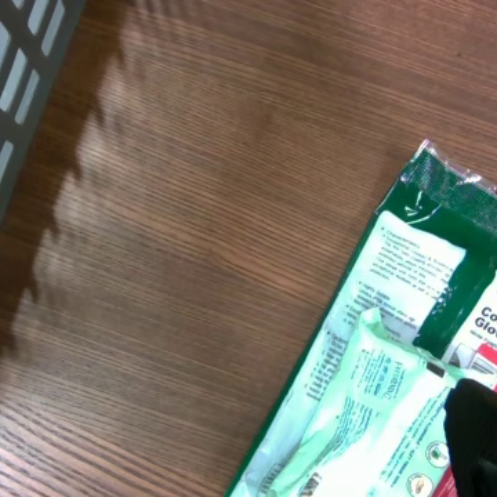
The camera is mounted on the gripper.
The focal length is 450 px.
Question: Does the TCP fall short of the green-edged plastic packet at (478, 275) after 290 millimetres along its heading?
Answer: No

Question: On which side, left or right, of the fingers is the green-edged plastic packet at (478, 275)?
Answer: Right

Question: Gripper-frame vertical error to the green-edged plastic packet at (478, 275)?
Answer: Down by 52 millimetres

